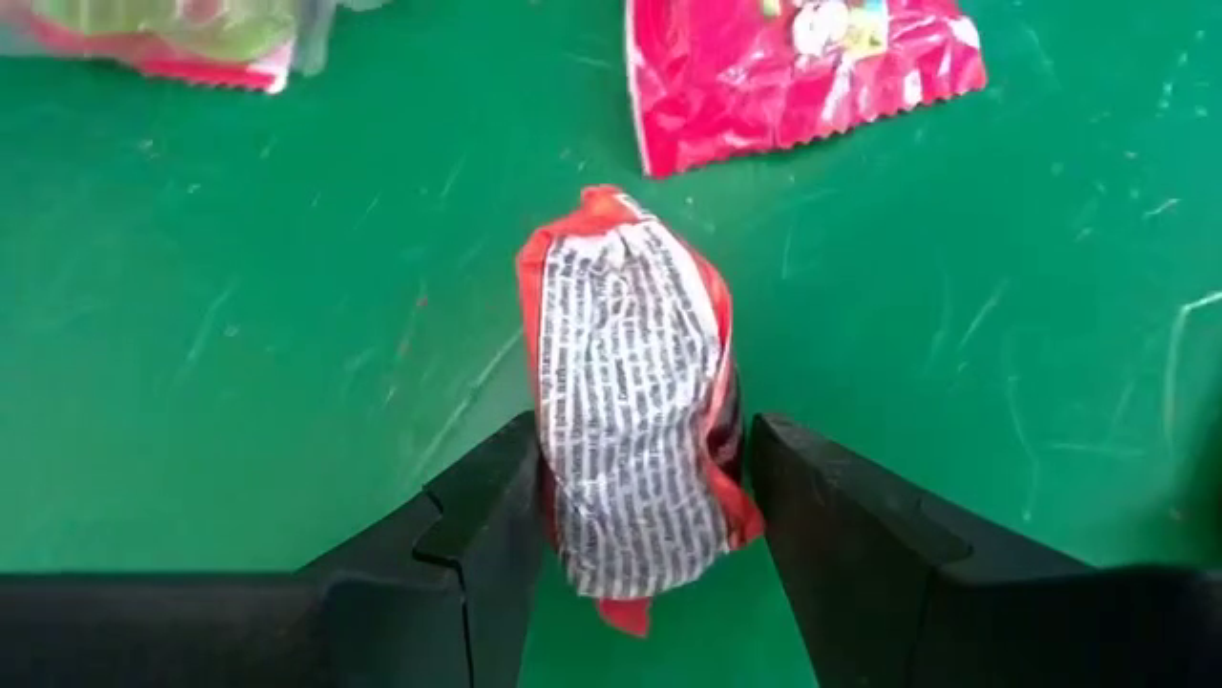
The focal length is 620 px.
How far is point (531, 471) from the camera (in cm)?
8.7
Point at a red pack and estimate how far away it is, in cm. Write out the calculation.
Position in the image: (652, 509)
Opposite edges: (606, 187), (664, 590)
Apparent size = √((664 - 606)² + (590 - 187)²) = 407 px
Real size ≈ 6.6 cm
Distance from the camera = focal length × real size / apparent size = 620 × 6.6 / 407 = 10.1 cm
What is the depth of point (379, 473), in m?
0.11
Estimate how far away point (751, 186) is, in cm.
12.4
